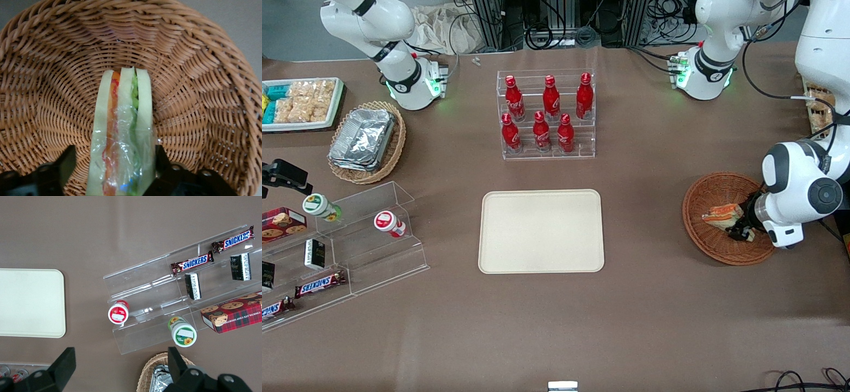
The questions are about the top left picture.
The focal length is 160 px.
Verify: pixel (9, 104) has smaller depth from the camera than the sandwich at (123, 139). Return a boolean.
False
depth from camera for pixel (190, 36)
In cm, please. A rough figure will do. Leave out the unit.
13
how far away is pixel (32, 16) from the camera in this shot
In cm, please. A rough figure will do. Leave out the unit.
13
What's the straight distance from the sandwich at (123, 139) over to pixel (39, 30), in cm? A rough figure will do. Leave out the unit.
12
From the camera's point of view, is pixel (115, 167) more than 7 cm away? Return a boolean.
True
